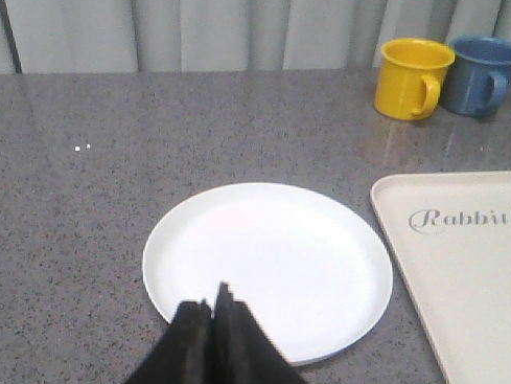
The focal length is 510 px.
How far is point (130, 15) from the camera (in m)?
0.639
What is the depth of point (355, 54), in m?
0.688
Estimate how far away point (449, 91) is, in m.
0.578
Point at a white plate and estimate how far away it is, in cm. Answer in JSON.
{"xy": [294, 253], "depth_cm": 41.9}
